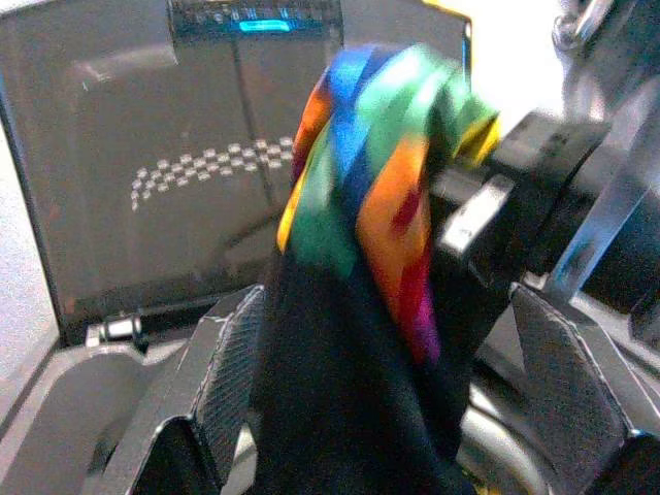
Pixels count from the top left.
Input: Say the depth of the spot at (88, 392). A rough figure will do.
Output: approximately 34 centimetres
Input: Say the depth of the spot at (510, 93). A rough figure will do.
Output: approximately 61 centimetres
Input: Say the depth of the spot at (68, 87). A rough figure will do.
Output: approximately 36 centimetres
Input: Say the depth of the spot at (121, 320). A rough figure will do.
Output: approximately 41 centimetres
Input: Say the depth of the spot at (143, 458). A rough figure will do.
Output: approximately 6 centimetres
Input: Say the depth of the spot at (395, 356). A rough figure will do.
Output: approximately 13 centimetres
